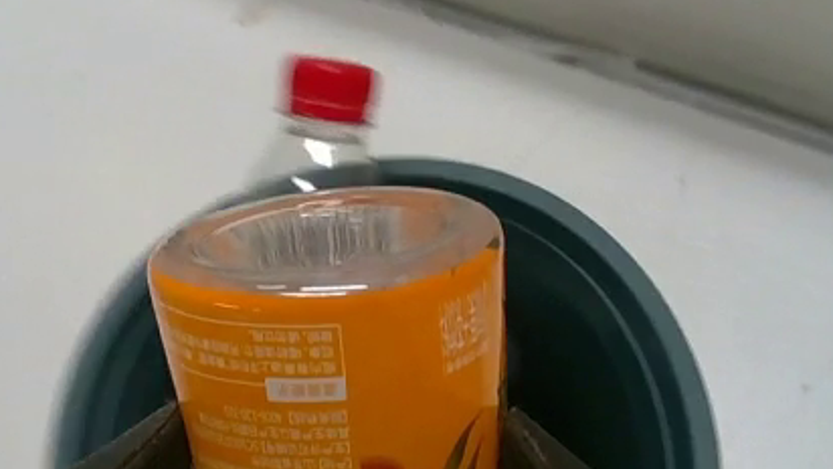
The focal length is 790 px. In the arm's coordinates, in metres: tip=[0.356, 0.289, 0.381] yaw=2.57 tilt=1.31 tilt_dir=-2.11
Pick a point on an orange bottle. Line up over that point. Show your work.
Orange bottle: at (330, 322)
Going straight down, the gripper lands at: (345, 423)
Gap right in the image ≈ 0.004 m
Gap up in the image ≈ 0.003 m
Image right, in the arm's axes = (cos(yaw), sin(yaw)) = (cos(2.57), sin(2.57)) = (-0.841, 0.541)
Image up, in the arm's axes = (-sin(yaw), cos(yaw)) = (-0.541, -0.841)
Move = gap right × image right + gap up × image up = 0.004 × (-0.841, 0.541) + 0.003 × (-0.541, -0.841) = (-0.005, 0.000) m
New position = tip + move = (0.356, 0.289) + (-0.005, 0.000) = (0.351, 0.289) m
Length of the move = √((-0.005)² + 0.000²) = 0.005 m
Lined up already (within 0.02 m)? 0.005 < 0.02, so yes
